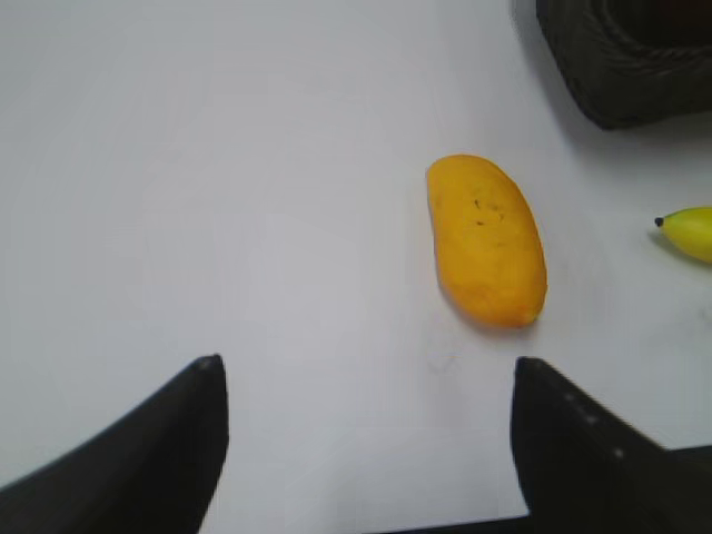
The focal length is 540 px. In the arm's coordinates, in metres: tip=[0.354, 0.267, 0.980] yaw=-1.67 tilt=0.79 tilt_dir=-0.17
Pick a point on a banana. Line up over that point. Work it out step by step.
Banana: pixel (688, 227)
Spot straight below the gripper: (333, 464)
Error right in the image: about 0.233 m
Error up in the image: about 0.152 m
Image right, in the arm's axes = (cos(yaw), sin(yaw)) = (cos(-1.67), sin(-1.67)) = (-0.099, -0.995)
Image up, in the arm's axes = (-sin(yaw), cos(yaw)) = (0.995, -0.099)
Move = error right * image right + error up * image up = 0.233 * (-0.099, -0.995) + 0.152 * (0.995, -0.099) = (0.128, -0.247) m
New position = tip + move = (0.354, 0.267) + (0.128, -0.247) = (0.482, 0.020) m
Length of the move = sqrt(0.128^2 + (-0.247)^2) = 0.278 m
Lined up already (within 0.02 m)? 0.278 >= 0.02, so no
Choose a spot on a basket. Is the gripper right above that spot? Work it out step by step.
Basket: pixel (626, 82)
Spot straight below the gripper: (333, 464)
Error right in the image: about 0.189 m
Error up in the image: about 0.241 m
Image right, in the arm's axes = (cos(yaw), sin(yaw)) = (cos(-1.67), sin(-1.67)) = (-0.099, -0.995)
Image up, in the arm's axes = (-sin(yaw), cos(yaw)) = (0.995, -0.099)
Move = error right * image right + error up * image up = 0.189 * (-0.099, -0.995) + 0.241 * (0.995, -0.099) = (0.221, -0.212) m
New position = tip + move = (0.354, 0.267) + (0.221, -0.212) = (0.575, 0.055) m
Length of the move = sqrt(0.221^2 + (-0.212)^2) = 0.306 m
Lined up (within 0.02 m)? 0.306 >= 0.02, so no
